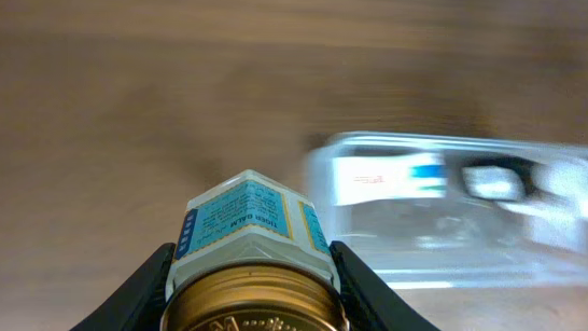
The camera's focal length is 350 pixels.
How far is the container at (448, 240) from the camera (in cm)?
42.8
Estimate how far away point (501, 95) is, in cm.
46.0
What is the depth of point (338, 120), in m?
0.407
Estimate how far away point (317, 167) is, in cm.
39.6
